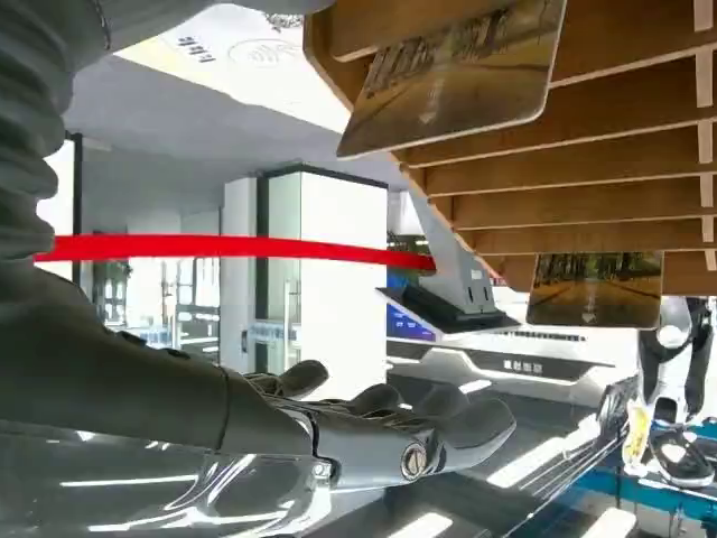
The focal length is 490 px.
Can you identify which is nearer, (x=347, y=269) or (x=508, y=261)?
(x=508, y=261)

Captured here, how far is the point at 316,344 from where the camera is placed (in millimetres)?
3588

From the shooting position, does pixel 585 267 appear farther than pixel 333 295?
No

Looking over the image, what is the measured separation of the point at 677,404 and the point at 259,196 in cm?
321.0

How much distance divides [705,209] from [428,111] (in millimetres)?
115

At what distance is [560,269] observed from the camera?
0.206 m

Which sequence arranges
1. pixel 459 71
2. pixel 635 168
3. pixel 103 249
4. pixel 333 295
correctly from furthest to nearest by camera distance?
1. pixel 333 295
2. pixel 103 249
3. pixel 635 168
4. pixel 459 71

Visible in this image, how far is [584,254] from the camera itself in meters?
0.203

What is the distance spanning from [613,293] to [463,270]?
135.5 cm

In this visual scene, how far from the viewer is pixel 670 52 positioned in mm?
109

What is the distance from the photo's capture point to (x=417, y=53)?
125mm

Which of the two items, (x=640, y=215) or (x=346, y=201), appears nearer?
(x=640, y=215)

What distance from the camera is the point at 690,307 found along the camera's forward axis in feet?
5.513

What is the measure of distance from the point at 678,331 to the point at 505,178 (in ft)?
6.087

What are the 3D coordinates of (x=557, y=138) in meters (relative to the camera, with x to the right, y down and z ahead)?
(0.062, -0.041, 0.149)

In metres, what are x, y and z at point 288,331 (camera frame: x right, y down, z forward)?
(-0.499, 0.451, 3.549)

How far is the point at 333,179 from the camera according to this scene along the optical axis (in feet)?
12.524

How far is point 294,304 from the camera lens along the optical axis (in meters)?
3.557

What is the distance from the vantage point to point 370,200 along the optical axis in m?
4.119

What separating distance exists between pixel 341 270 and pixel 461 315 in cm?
241.5

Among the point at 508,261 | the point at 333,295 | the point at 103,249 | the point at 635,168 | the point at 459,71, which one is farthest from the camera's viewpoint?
the point at 333,295

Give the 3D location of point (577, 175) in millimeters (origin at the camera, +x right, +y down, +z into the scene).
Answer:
(76, -32, 164)

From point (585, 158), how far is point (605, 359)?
7.643 m
